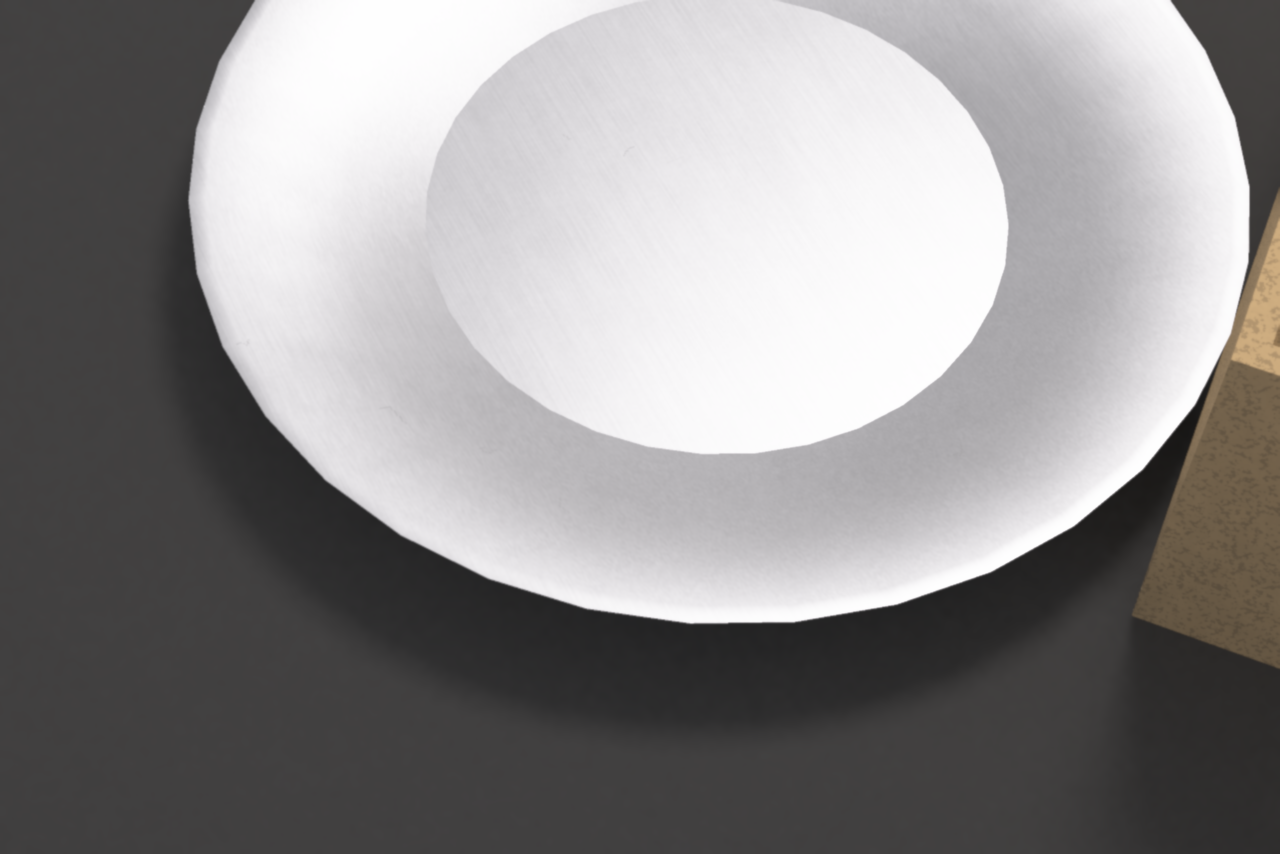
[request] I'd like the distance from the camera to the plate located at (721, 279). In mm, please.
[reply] 419
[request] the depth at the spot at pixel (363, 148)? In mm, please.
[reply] 428
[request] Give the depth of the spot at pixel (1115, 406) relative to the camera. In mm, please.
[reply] 390
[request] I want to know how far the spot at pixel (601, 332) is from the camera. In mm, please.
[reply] 412
